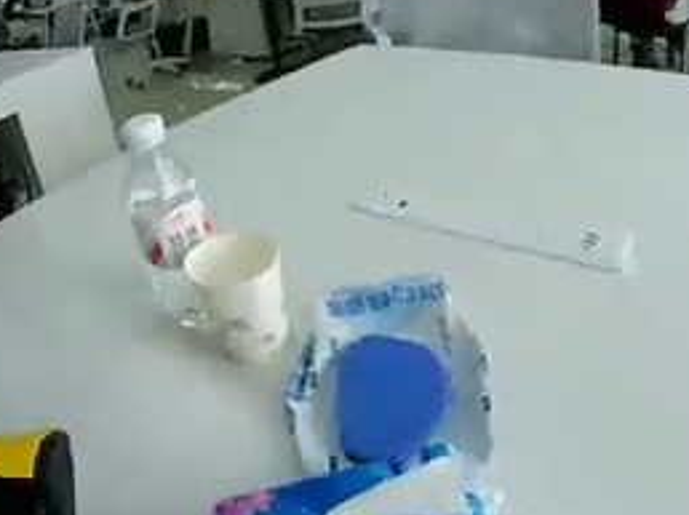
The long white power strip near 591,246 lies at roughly 49.9 centimetres from the camera.
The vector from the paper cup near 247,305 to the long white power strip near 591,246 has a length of 31.2 centimetres.
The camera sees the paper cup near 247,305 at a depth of 37.3 centimetres.
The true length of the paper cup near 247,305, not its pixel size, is 9.7 centimetres.
